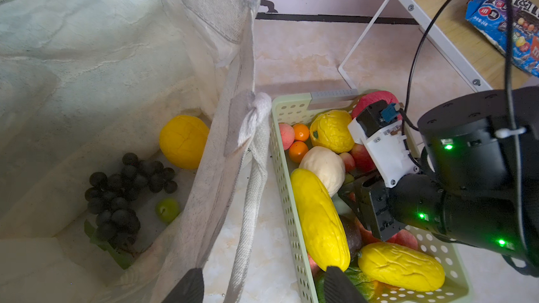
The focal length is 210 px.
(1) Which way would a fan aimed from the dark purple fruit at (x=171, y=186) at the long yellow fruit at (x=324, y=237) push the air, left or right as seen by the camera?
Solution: right
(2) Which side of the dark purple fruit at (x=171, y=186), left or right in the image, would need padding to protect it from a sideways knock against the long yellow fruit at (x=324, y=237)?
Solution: right
